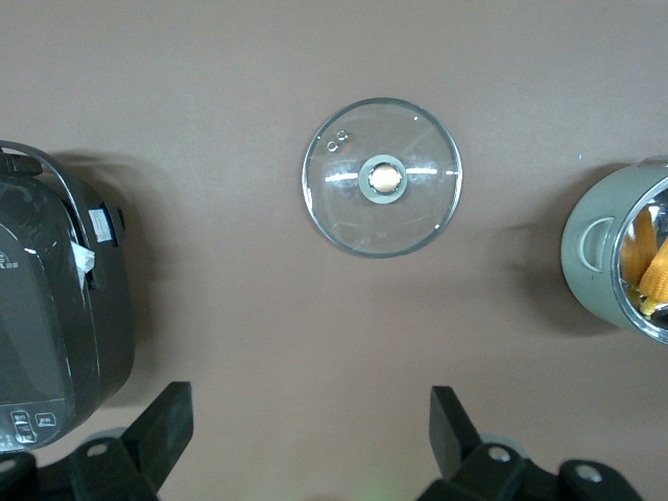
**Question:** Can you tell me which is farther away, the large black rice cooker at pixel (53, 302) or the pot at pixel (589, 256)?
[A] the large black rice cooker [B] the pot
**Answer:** [B] the pot

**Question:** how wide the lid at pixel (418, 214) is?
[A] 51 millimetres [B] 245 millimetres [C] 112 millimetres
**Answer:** [B] 245 millimetres

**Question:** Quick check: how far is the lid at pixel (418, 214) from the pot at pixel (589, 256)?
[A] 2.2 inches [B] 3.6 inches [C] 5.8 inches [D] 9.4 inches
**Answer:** [D] 9.4 inches

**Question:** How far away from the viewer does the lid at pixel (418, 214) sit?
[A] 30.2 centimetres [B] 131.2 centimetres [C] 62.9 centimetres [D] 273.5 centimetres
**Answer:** [C] 62.9 centimetres

